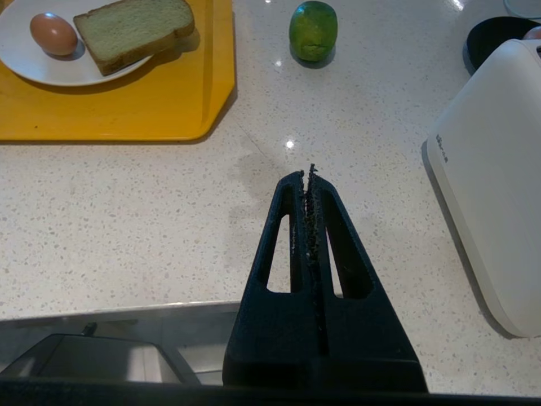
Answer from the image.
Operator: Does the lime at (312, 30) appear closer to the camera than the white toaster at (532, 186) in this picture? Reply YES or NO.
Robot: NO
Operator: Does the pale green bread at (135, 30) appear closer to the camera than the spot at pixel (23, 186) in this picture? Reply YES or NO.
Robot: NO
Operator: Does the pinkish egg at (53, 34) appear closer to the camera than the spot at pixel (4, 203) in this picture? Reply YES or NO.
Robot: NO
